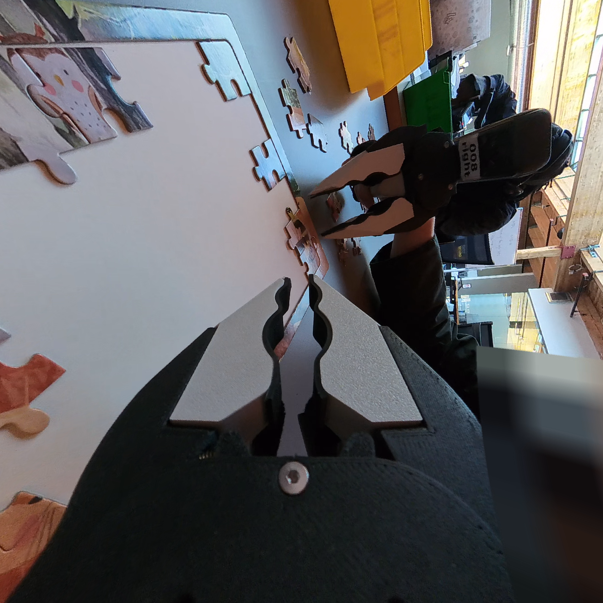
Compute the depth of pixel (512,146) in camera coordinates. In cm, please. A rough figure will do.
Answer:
20
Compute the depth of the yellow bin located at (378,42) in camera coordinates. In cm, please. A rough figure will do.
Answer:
32
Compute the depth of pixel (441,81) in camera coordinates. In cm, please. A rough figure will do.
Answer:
61
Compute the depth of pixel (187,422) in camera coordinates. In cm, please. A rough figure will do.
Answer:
6
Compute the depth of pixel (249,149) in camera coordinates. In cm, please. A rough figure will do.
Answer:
19
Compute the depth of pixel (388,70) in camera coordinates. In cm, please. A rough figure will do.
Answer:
34
